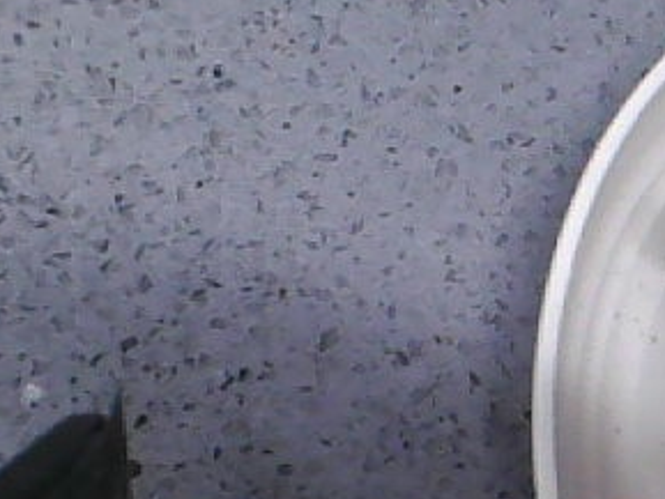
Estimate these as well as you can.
(1) How far away from the viewer does the spot at pixel 228,428 sit?
Options: 18.3 centimeters | 10.5 centimeters
Solution: 18.3 centimeters
(2) From the camera's point of view, is the spot at pixel 399,396 more than 10 centimeters away?
Options: No | Yes
Solution: Yes
(3) Depth to the spot at pixel 164,401, please.
Options: 18.3 centimeters | 36.4 centimeters
Solution: 18.3 centimeters
(4) i need the depth for the spot at pixel 95,159
Options: 10.8 centimeters | 19.3 centimeters
Solution: 19.3 centimeters
(5) How far off is the spot at pixel 67,323 from whoever took this picture?
Options: 18.4 centimeters | 32.1 centimeters | 10.5 centimeters | 56.1 centimeters
Solution: 18.4 centimeters
(6) Kindly provide the distance between the spot at pixel 95,159 and the spot at pixel 392,171.
Options: 5.1 centimeters | 8.0 centimeters | 12.6 centimeters | 19.8 centimeters
Solution: 5.1 centimeters
(7) how far away is the spot at pixel 228,428 from the spot at pixel 67,323
Options: 5.1 centimeters | 1.8 centimeters | 3.1 centimeters
Solution: 3.1 centimeters
(8) Need depth of the spot at pixel 392,171 from the camera.
Options: 65.9 centimeters | 20.1 centimeters | 36.4 centimeters | 119.2 centimeters
Solution: 20.1 centimeters
